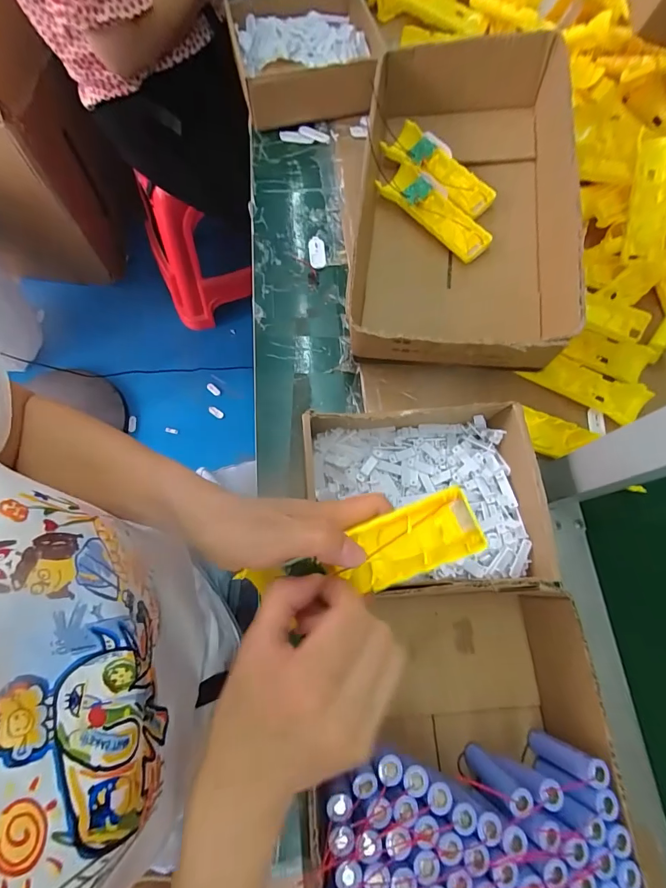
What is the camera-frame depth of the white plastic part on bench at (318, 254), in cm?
52.6
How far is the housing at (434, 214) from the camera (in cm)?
50.1
